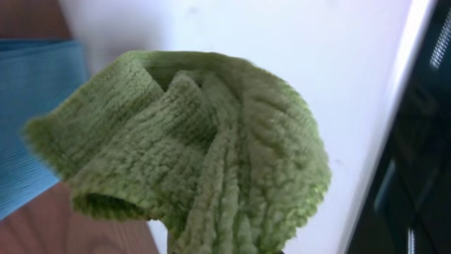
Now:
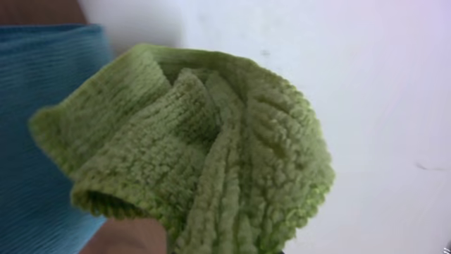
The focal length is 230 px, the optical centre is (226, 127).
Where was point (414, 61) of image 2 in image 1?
[311, 84]
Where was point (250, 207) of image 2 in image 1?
on the gripper
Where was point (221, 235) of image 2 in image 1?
on the gripper
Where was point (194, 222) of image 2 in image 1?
on the gripper
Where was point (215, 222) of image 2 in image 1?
on the gripper
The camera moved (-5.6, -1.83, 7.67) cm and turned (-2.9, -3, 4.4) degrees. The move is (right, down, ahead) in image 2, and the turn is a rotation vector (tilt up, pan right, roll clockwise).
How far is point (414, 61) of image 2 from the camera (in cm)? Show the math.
Match in image 1: (311, 84)
Lens distortion: small
With the camera's turn undone = (311, 84) rotated by (2.9, 3, -4.4) degrees = (322, 64)
Parallax in x = 322 - 414 = -92 px
Pixels from centre = 322 - 226 = 96 px
Depth = (focal length × move right - pixels from centre × move ahead) / parallax = (230 × (-5.6) - 96 × 7.67) / (-92) = (-1288 - 736.32) / (-92) = -2024.32 / (-92) = 22.0 cm
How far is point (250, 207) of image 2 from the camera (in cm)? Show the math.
Match in image 1: it moves with the camera, so can't triangulate
Depth ≈ 7.0 cm
